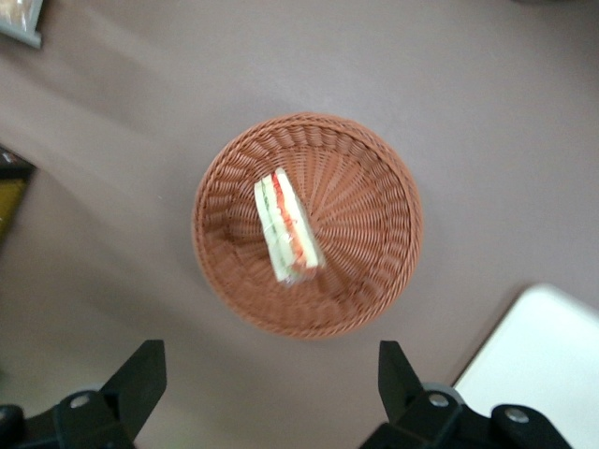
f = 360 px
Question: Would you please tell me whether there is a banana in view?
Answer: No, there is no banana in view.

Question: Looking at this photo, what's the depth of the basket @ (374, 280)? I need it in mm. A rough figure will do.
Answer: 501 millimeters

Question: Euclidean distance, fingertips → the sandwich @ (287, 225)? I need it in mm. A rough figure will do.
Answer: 262 millimeters

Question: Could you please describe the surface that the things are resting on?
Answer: A plain, smooth greyish surface

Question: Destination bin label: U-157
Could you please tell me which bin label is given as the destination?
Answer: U-157

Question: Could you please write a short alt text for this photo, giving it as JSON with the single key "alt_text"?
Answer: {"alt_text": "Overhead view of a wrapped sandwich in a round woven basket, with black gripper jaws at the bottom edge."}

